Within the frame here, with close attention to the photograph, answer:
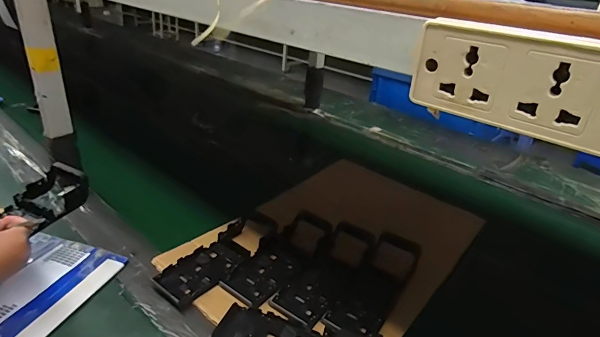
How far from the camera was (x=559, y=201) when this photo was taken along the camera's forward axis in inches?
39.11

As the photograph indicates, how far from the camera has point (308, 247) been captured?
0.703 m

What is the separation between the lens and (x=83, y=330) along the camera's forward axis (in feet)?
1.781

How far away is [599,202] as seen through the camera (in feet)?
3.347

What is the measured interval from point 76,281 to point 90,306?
0.059 m

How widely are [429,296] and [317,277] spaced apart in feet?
0.623

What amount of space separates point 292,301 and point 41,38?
67.1cm

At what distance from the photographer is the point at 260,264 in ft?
2.160

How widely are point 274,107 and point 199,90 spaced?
0.556 m

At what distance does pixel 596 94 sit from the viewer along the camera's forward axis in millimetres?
176

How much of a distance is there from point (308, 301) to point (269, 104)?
1.027 metres

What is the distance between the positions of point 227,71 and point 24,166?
3.753 feet

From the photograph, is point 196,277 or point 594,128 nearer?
point 594,128

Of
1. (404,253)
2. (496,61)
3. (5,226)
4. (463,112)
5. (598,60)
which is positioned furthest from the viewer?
(404,253)

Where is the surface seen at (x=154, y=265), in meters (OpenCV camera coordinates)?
(-0.245, 0.164, 0.654)

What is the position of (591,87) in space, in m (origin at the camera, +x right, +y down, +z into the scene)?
(0.140, -0.039, 0.176)

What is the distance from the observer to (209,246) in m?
0.689

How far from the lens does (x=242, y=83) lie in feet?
6.538

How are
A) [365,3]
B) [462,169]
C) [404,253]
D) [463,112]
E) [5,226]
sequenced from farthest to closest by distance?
[462,169] > [404,253] > [5,226] > [365,3] > [463,112]

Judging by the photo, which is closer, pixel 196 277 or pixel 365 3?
pixel 365 3

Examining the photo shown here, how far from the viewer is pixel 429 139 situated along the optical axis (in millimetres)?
1294

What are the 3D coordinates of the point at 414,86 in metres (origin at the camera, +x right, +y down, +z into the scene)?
(0.073, -0.053, 0.237)

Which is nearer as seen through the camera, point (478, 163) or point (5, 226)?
point (5, 226)
